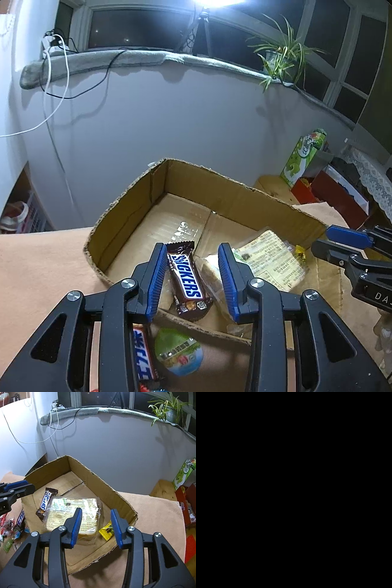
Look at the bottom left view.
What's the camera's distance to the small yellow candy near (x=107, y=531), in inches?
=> roughly 6.7 inches
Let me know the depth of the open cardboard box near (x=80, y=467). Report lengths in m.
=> roughly 0.239 meters
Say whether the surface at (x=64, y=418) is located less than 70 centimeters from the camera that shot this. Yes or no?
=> yes
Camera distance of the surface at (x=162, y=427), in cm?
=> roughly 33.7 centimeters
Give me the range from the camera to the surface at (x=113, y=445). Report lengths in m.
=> roughly 0.525 meters
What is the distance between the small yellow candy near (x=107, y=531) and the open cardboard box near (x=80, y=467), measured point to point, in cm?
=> roughly 17.1 centimeters
